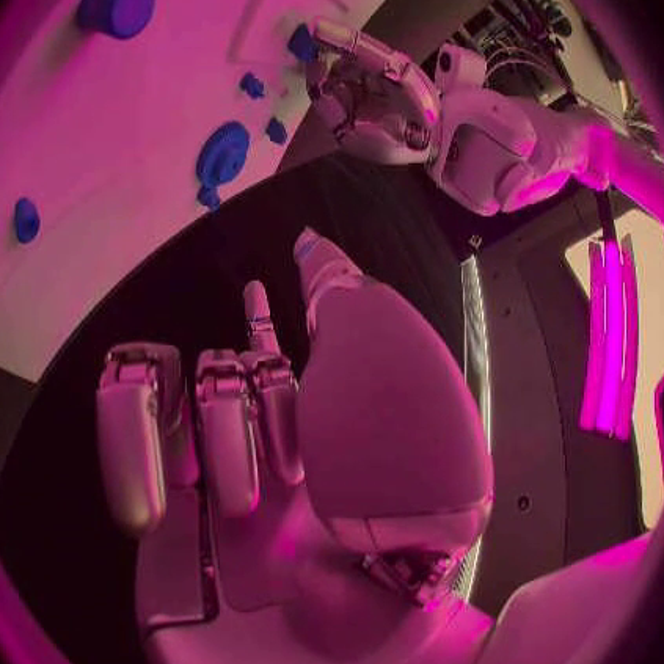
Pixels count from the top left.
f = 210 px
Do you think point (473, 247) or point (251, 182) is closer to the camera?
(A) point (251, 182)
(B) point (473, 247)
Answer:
A
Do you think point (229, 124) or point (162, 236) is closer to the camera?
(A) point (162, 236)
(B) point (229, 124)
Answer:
B
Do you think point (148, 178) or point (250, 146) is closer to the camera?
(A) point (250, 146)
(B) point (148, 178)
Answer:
B
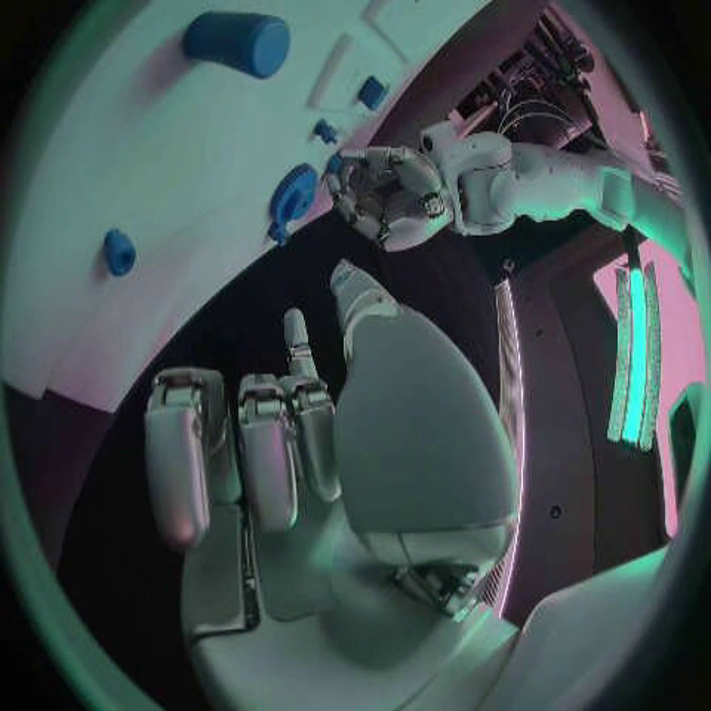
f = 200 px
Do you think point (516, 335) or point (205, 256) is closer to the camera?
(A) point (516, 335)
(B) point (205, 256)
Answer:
B
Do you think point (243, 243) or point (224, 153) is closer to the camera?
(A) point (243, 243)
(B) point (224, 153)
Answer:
B
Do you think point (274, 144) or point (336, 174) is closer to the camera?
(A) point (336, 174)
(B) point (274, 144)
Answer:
B
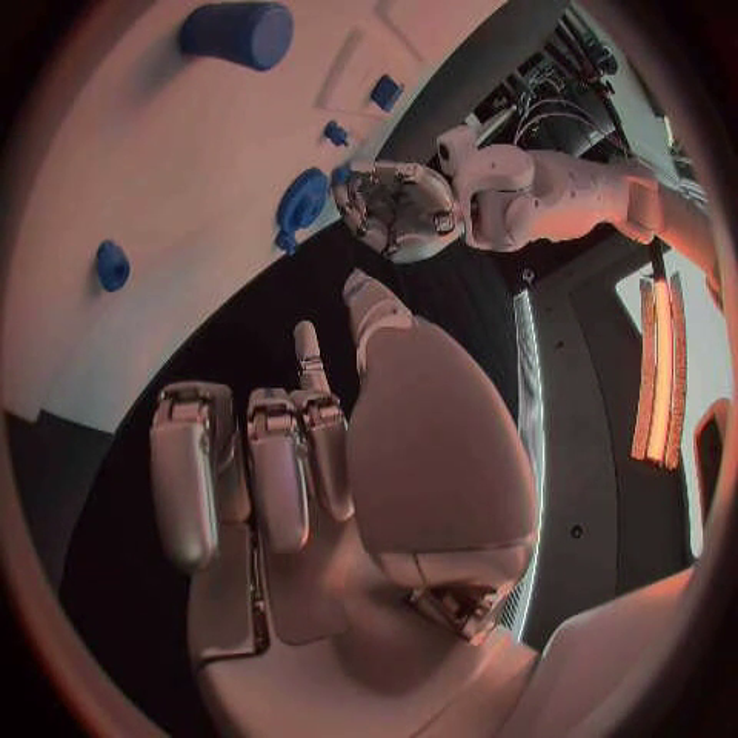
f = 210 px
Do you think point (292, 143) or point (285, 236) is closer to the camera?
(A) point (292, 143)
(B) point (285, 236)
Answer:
A
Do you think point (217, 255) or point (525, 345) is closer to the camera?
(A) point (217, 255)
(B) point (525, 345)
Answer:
A
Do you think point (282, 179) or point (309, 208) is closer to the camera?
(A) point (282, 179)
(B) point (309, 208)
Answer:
A
